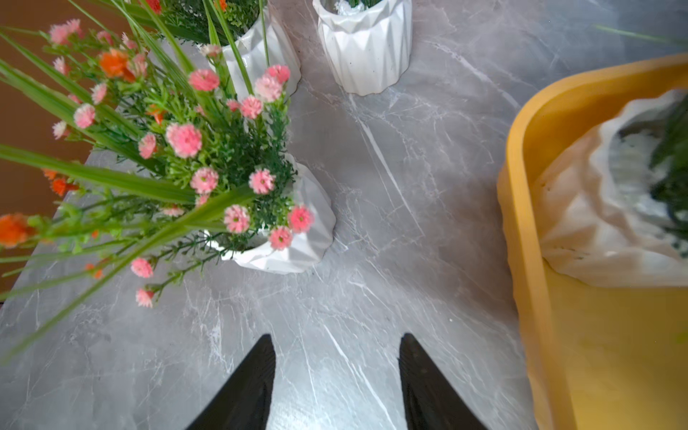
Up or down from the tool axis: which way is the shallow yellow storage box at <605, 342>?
Down.
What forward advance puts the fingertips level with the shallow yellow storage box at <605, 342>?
About 4.8 cm.
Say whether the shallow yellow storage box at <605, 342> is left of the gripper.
No.
